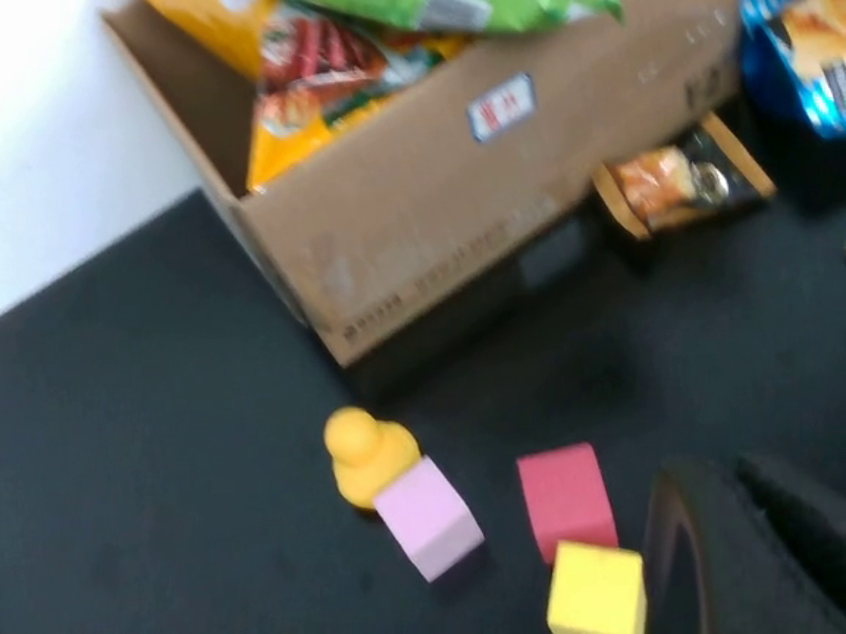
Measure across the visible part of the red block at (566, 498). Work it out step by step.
Physical span ≈ 4.2 cm
Edges: (553, 451), (578, 540)
Apparent span = sqrt((578 - 553)^2 + (540 - 451)^2) = 92 px
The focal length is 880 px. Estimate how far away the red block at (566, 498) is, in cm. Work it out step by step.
Distance = focal length * physical span / apparent span = 880 * 4.2 / 92 = 40.2 cm
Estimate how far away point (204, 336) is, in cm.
57.0
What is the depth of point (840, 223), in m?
0.482
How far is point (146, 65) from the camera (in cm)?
55.4
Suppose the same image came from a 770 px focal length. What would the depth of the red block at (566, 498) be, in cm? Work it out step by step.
Distance = focal length * physical span / apparent span = 770 * 4.2 / 92 = 35.2 cm
